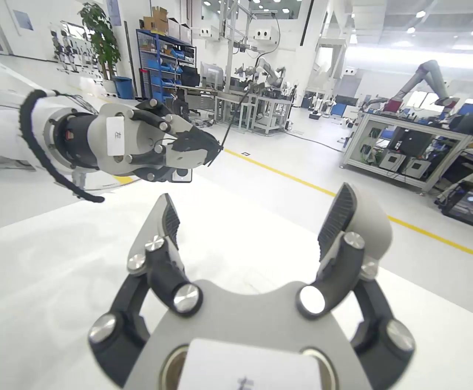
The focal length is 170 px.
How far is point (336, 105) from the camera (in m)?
5.812
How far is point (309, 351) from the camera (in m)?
0.046
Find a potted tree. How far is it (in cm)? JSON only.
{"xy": [100, 37], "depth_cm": 379.1}
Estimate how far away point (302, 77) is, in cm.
529.5
